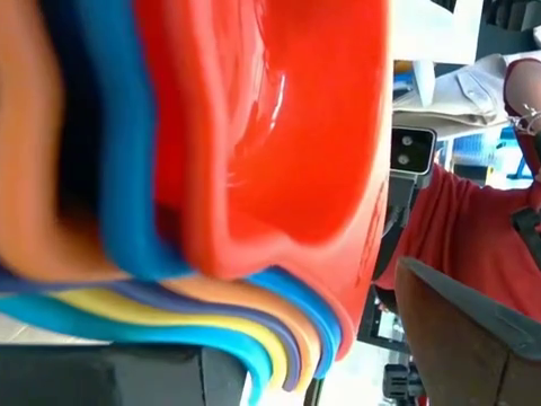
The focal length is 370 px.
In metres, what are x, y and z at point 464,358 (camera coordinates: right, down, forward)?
(0.038, 0.030, 0.068)

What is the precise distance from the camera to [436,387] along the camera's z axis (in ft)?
0.259

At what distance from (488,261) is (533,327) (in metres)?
0.666

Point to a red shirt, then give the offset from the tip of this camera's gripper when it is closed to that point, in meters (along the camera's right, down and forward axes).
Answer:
[459,227], offset (0.343, 0.026, 0.563)

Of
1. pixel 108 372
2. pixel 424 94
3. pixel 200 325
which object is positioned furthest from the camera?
pixel 424 94

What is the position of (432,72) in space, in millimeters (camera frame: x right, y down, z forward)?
(419, -337, 918)

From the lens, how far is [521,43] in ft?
3.236

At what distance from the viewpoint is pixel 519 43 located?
3.234 feet

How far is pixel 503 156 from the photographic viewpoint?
234.3 centimetres

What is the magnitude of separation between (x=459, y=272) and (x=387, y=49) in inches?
26.98

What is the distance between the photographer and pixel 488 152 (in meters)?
2.379

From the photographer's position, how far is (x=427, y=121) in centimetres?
113.7

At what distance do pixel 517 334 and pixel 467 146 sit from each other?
2.751 metres

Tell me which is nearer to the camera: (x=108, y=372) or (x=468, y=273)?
(x=108, y=372)

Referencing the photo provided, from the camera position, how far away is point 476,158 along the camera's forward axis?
240.4 cm

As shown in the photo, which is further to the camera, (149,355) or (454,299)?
(454,299)

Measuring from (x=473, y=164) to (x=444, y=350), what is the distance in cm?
271.9

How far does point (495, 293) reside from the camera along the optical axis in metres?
0.622
